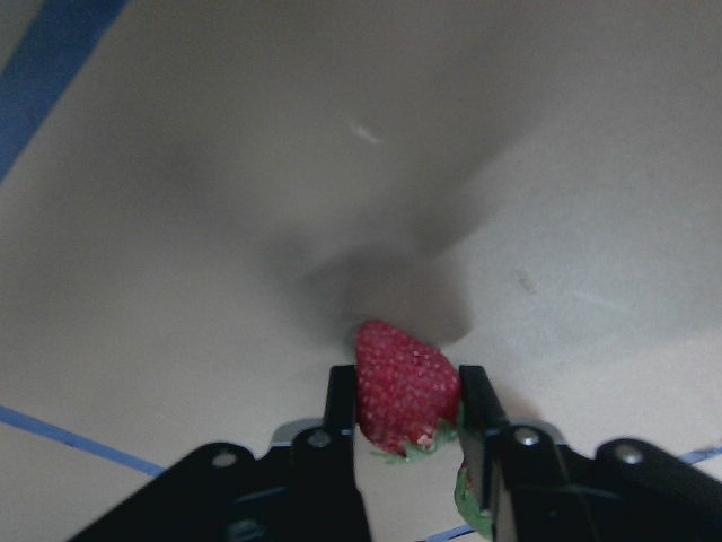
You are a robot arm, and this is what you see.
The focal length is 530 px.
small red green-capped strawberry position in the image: (405, 378)
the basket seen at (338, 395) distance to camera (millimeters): Not in this picture.
